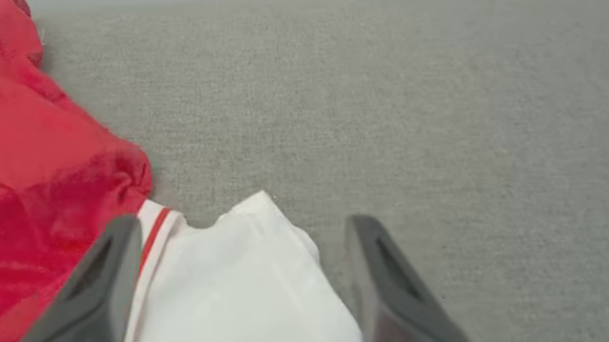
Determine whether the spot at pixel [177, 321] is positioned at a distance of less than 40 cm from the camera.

yes

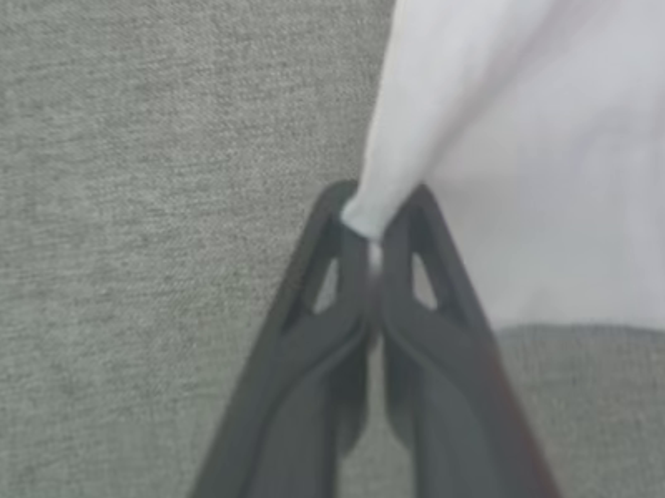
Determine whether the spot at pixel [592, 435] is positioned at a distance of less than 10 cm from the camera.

no

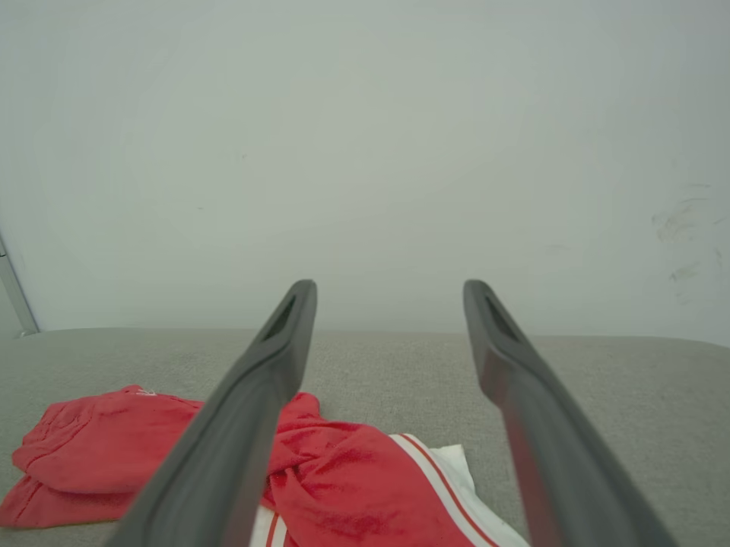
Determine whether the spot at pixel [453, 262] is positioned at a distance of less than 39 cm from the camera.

no

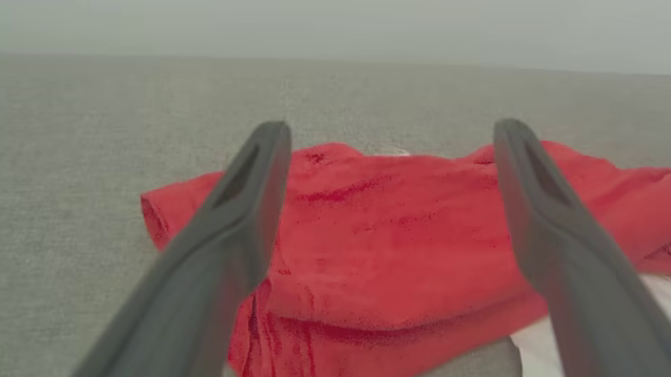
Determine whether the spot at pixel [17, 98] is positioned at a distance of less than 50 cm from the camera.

yes

